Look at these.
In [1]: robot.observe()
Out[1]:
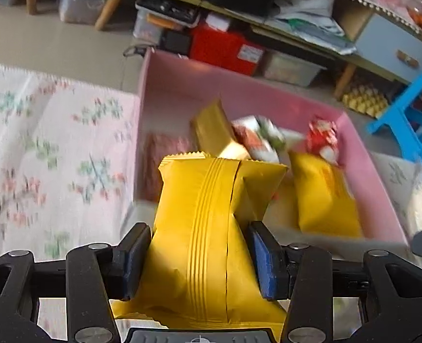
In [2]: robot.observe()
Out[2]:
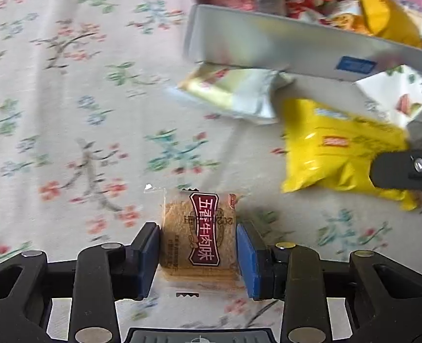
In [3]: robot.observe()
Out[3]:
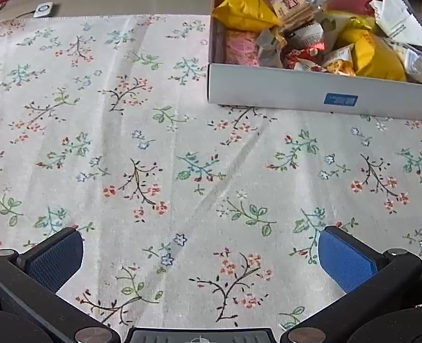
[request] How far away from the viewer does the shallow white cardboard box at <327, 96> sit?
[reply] 31.5 cm.
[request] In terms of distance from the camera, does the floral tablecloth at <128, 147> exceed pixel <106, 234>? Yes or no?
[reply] Yes.
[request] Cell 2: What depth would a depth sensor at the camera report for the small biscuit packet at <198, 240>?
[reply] 14.3 cm.
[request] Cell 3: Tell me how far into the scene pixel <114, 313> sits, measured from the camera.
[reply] 22.6 cm.
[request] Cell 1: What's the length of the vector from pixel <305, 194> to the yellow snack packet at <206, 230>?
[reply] 20.1 cm.
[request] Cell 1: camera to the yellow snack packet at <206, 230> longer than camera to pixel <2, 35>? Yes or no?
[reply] No.
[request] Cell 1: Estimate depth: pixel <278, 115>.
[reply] 41.2 cm.
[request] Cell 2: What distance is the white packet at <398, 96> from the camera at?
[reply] 22.8 cm.
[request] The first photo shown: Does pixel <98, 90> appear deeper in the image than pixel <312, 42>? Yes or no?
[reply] No.
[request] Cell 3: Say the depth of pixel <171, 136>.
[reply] 31.7 cm.
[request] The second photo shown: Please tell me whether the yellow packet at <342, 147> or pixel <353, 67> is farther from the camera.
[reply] Pixel <353, 67>.
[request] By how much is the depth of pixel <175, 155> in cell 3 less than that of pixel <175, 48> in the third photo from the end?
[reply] 55.5 cm.
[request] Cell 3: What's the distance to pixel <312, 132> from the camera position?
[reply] 31.6 cm.
